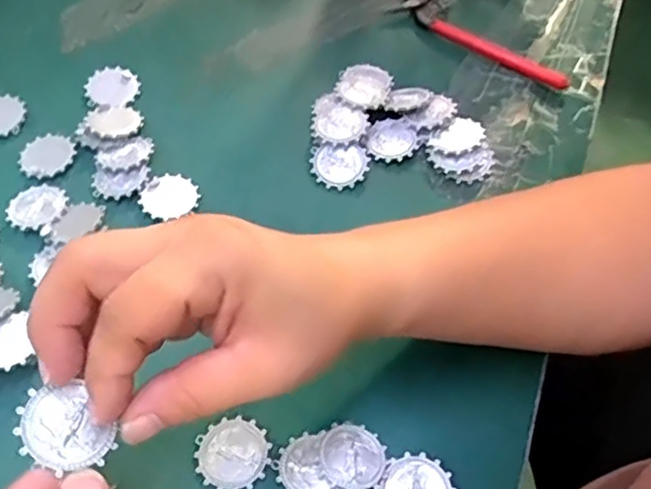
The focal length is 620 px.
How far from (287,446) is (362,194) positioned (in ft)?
0.510

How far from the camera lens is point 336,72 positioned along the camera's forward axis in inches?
16.73

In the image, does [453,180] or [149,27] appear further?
[149,27]

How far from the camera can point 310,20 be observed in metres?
0.451

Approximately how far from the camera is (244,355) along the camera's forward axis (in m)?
0.211

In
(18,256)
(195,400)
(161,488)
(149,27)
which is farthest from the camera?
(149,27)

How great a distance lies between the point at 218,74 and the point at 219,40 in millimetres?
32

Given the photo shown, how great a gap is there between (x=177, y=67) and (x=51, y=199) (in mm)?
128

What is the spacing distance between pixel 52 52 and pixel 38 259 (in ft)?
0.551

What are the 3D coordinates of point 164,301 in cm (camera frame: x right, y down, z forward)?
(-5.1, 1.8, 19.5)

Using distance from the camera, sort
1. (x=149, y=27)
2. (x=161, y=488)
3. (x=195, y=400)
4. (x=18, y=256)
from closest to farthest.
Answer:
(x=195, y=400) → (x=161, y=488) → (x=18, y=256) → (x=149, y=27)

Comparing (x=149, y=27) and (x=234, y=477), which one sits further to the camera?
(x=149, y=27)

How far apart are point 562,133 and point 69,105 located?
31.3 cm

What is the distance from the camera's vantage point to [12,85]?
0.400 metres

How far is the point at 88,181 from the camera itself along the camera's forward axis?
0.362 m

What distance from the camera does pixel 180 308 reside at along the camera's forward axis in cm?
19.7

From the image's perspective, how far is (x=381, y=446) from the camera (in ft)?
0.937

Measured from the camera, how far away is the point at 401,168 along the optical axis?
0.379 m

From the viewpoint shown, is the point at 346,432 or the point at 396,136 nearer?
the point at 346,432

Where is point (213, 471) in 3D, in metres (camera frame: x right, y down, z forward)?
(-0.051, 0.104, 0.275)

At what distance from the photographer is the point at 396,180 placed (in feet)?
1.236

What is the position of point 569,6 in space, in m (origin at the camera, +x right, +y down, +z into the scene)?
(0.177, -0.173, 0.473)
